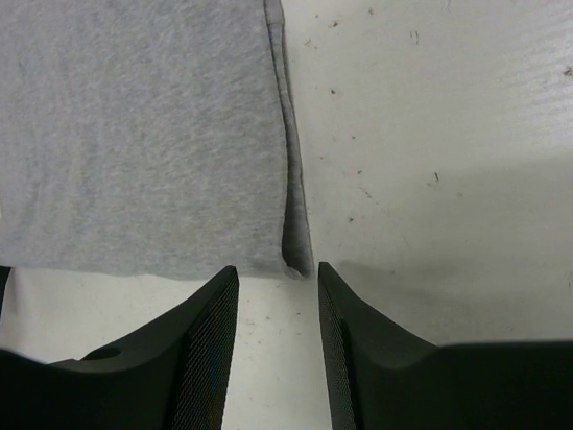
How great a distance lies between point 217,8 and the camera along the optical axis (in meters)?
0.180

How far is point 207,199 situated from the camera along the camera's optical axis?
0.203m

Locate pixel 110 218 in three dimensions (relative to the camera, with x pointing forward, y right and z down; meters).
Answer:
(0.270, -0.116, 0.002)

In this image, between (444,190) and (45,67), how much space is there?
0.304 metres

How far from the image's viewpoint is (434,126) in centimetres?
12.7

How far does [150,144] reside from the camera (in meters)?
0.228

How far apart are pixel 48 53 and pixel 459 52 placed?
293 mm

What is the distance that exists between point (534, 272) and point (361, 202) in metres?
0.058

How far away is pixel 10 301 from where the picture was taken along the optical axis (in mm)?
444

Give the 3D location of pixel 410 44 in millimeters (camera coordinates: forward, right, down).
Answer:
(128, 39, -53)

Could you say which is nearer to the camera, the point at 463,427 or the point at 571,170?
the point at 463,427

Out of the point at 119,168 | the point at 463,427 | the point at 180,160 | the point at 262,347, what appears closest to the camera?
the point at 463,427

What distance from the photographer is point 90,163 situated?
0.913ft

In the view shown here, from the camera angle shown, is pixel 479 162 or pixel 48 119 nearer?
pixel 479 162

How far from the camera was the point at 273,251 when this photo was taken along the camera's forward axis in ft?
0.584

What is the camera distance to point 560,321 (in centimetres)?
11.2

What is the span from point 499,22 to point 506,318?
85mm

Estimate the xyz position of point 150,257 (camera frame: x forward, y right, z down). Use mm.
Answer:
(244, -81, 25)

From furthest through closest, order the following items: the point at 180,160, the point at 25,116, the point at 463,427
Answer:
the point at 25,116, the point at 180,160, the point at 463,427

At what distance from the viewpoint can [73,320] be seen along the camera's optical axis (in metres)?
0.337

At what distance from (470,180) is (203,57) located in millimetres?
132

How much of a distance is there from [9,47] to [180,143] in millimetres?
242

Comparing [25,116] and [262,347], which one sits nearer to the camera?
[262,347]
